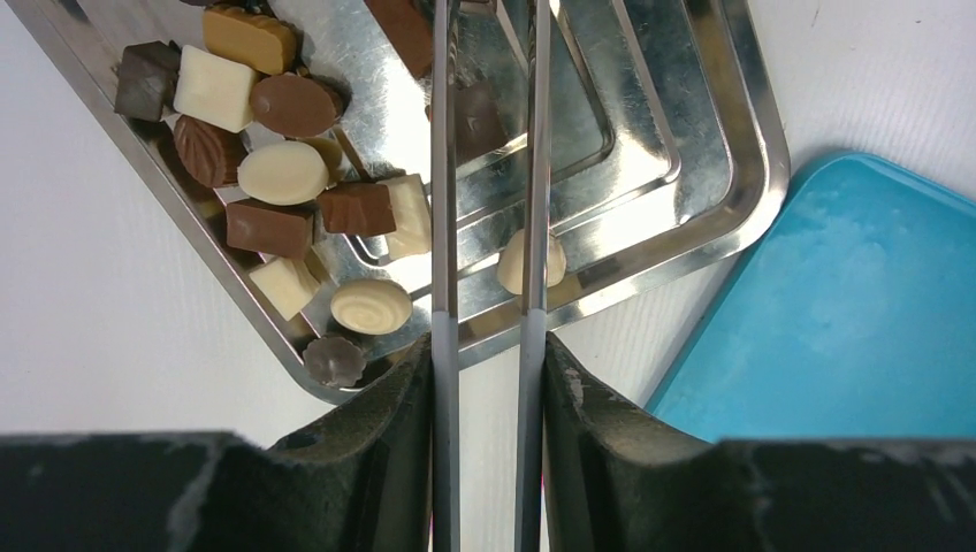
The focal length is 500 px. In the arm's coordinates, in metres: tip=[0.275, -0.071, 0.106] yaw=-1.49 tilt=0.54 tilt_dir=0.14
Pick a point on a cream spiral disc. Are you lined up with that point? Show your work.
Cream spiral disc: at (371, 301)
Going straight down, the gripper lands at: (498, 249)
Offset right in the image ≈ -0.060 m
Offset up in the image ≈ -0.023 m
Image right, in the arm's axes = (cos(yaw), sin(yaw)) = (cos(-1.49), sin(-1.49)) = (0.081, -0.997)
Image up, in the arm's axes = (-sin(yaw), cos(yaw)) = (0.997, 0.081)
Move = offset right × image right + offset up × image up = -0.060 × (0.081, -0.997) + (-0.023) × (0.997, 0.081) = (-0.028, 0.058) m
New position = tip + move = (0.275, -0.071) + (-0.028, 0.058) = (0.247, -0.013) m
Length of the move = √((-0.028)² + 0.058²) = 0.064 m
Lined up (within 0.02 m)? 0.064 ≥ 0.02, so no
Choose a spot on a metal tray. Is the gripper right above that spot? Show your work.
Metal tray: at (672, 160)
Going straight down, the gripper lands at: (498, 249)
Offset right in the image ≈ 0.079 m
Offset up in the image ≈ 0.042 m
Image right, in the arm's axes = (cos(yaw), sin(yaw)) = (cos(-1.49), sin(-1.49)) = (0.081, -0.997)
Image up, in the arm's axes = (-sin(yaw), cos(yaw)) = (0.997, 0.081)
Move = offset right × image right + offset up × image up = 0.079 × (0.081, -0.997) + 0.042 × (0.997, 0.081) = (0.048, -0.075) m
New position = tip + move = (0.275, -0.071) + (0.048, -0.075) = (0.323, -0.146) m
Length of the move = √(0.048² + (-0.075)²) = 0.089 m
Lined up (within 0.02 m)? 0.089 ≥ 0.02, so no
